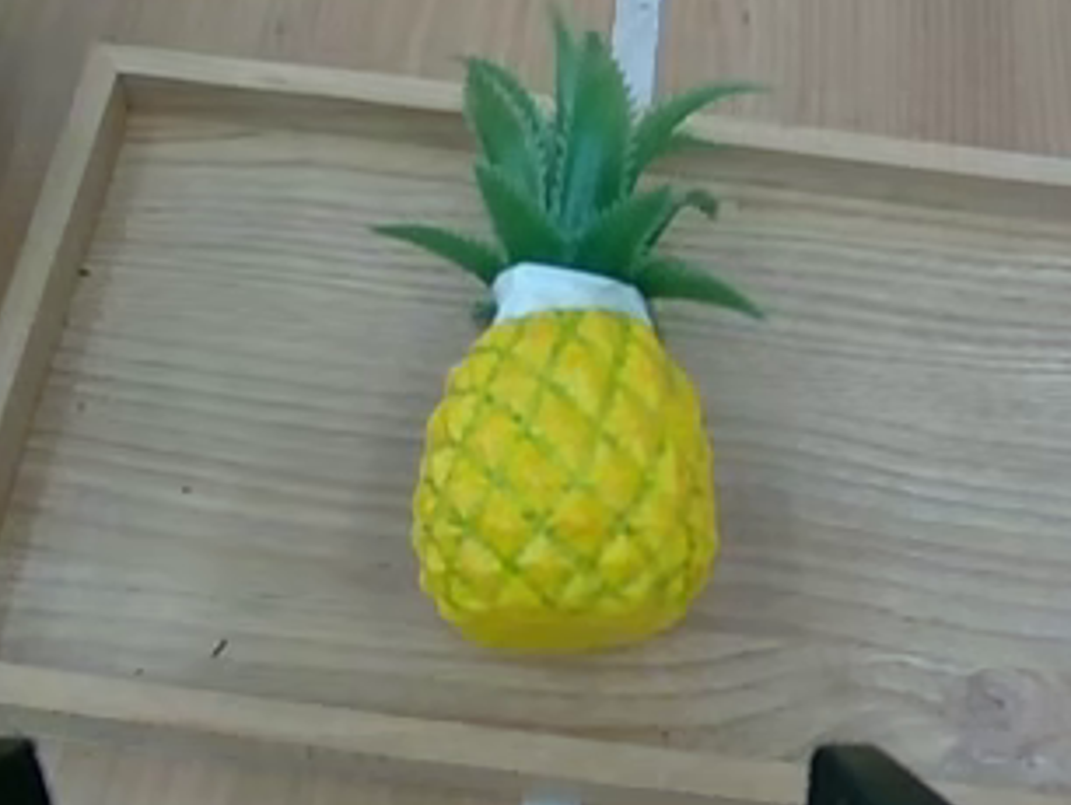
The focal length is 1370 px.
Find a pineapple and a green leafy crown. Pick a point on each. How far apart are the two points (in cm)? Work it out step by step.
Pineapple: pixel (561, 509), depth: about 23.8 cm
Green leafy crown: pixel (561, 169), depth: about 27.7 cm
Offset across the image: about 6.7 cm
Depth offset = 27.7 - 23.8 = 3.9 cm
Distance = sqrt(offset across the image^2 + depth offset^2) = sqrt(6.7^2 + 3.9^2) = 7.8 cm
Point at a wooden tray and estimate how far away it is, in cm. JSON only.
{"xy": [166, 547], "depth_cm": 29.2}
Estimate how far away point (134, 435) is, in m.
0.303
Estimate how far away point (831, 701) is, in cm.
28.3
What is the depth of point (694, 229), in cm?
33.1
